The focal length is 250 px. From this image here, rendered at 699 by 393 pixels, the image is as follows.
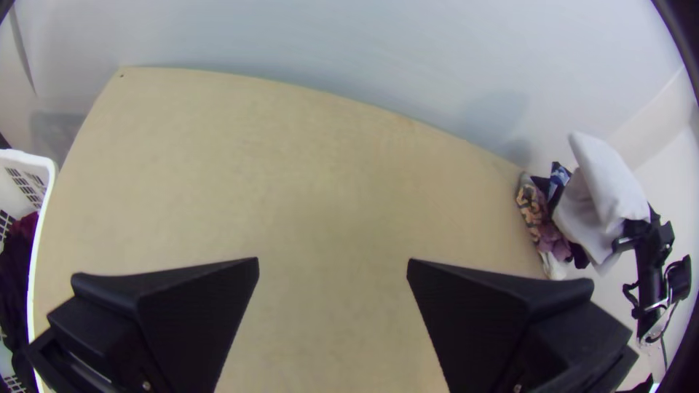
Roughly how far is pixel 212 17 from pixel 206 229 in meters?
0.328

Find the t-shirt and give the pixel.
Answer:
[608,186]

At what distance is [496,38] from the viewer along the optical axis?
0.319m

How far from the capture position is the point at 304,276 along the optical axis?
0.960 feet

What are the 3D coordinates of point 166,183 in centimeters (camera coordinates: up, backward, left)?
(2.3, -27.4, 21.4)

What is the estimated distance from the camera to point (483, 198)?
1.571ft

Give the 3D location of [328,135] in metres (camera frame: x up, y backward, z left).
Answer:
(0.104, -0.391, 0.006)

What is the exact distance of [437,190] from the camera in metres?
0.431

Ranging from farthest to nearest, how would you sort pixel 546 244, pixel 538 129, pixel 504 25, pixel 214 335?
1. pixel 538 129
2. pixel 546 244
3. pixel 504 25
4. pixel 214 335

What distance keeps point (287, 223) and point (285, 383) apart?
201 millimetres

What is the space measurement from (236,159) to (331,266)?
0.628 feet

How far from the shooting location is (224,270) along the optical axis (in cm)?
7.7

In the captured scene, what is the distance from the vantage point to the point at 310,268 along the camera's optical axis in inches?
11.79

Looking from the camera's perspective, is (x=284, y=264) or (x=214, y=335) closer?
(x=214, y=335)

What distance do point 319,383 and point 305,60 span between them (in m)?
0.492

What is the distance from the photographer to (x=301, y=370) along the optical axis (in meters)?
0.244

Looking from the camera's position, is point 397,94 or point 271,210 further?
point 397,94

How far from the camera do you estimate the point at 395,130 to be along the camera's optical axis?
0.455 meters
